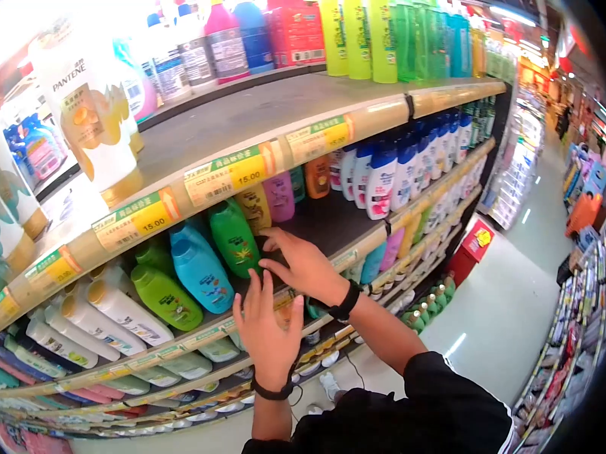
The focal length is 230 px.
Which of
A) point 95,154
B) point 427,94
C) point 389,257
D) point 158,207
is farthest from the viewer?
point 389,257

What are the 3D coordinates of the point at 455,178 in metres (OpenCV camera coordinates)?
(0.489, -0.146, 0.615)

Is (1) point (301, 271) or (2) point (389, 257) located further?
(2) point (389, 257)

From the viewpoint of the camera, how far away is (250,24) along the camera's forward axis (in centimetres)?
39.0

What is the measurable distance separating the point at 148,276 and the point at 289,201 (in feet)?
1.037

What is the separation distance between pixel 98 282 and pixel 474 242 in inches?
75.77

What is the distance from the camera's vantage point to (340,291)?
0.349 m

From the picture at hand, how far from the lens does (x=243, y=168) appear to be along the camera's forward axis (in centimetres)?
20.4

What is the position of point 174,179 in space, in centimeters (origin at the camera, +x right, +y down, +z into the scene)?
(-11.1, -4.1, 17.9)

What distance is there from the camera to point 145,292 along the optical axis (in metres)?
0.251

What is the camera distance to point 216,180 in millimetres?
197

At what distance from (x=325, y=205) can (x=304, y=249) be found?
25.9 cm

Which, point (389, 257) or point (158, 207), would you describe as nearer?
point (158, 207)

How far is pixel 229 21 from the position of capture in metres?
0.367

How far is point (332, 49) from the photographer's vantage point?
36.1 cm

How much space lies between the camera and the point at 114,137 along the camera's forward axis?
0.448ft

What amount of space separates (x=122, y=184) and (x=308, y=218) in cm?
47.2

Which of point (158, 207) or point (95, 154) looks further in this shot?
point (158, 207)

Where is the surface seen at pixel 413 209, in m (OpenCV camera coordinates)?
(0.269, -0.040, 0.518)

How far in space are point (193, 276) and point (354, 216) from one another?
0.430m

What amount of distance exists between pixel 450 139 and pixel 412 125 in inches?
6.11

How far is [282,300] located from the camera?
409 mm

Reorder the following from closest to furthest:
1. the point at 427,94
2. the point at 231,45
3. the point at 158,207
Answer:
the point at 158,207 < the point at 427,94 < the point at 231,45
